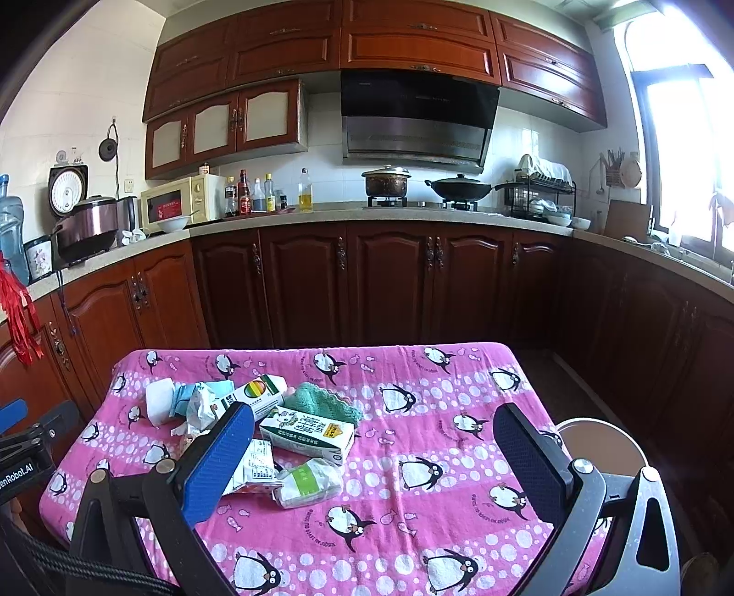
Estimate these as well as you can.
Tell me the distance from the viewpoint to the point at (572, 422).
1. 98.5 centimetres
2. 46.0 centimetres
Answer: 2.
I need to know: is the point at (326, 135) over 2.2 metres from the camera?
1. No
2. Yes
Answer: 1.
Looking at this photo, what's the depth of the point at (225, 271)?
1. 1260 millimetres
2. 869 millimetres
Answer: 1.
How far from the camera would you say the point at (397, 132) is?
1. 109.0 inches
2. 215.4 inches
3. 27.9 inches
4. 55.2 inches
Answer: 4.
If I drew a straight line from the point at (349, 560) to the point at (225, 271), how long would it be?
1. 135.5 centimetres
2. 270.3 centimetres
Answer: 1.
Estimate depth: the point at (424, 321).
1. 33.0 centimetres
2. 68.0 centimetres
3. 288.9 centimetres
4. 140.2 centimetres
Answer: 4.
